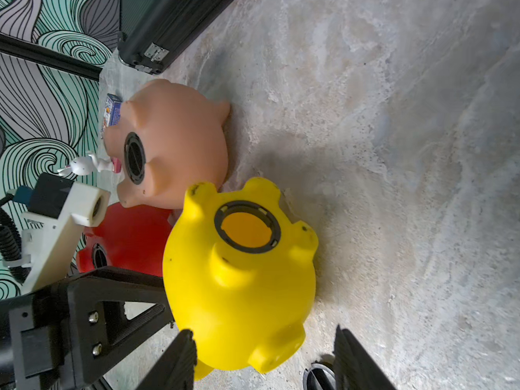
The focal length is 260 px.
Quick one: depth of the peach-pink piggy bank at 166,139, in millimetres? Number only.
218

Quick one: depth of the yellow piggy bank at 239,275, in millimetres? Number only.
139

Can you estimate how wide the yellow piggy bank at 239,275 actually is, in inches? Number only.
3.7

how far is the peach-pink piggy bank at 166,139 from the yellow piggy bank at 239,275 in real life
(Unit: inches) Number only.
5.2

